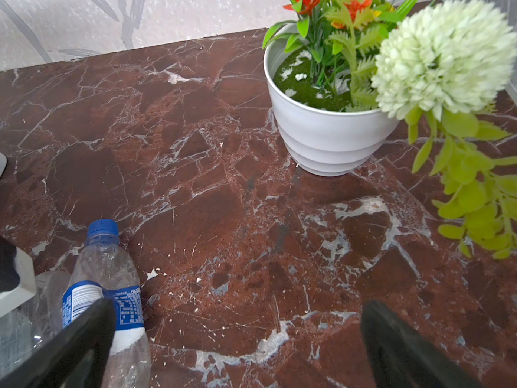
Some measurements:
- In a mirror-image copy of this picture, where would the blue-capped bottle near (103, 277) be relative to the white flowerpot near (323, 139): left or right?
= right
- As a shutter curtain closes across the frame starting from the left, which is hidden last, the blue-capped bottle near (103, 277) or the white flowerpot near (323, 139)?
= the white flowerpot
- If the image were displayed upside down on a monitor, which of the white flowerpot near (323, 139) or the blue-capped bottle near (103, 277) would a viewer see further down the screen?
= the white flowerpot
